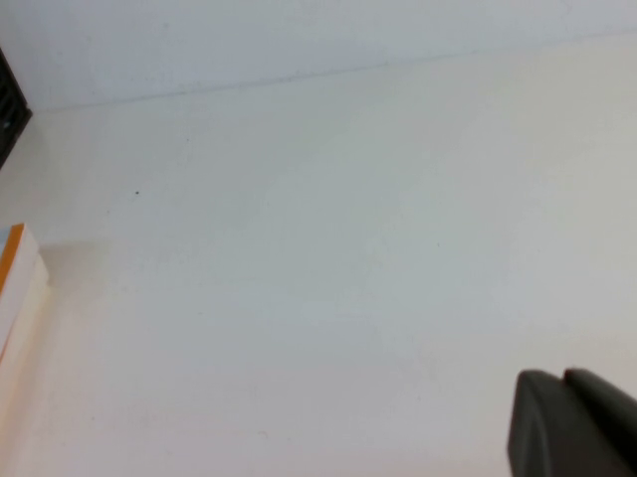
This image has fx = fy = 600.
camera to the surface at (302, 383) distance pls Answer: I'd say 30.1 cm.
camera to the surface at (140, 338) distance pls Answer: I'd say 34.0 cm.
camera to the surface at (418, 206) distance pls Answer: I'd say 39.8 cm.
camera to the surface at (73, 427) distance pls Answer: I'd say 30.0 cm.
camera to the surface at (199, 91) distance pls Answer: I'd say 57.6 cm.
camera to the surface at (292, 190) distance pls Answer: I'd say 43.2 cm.
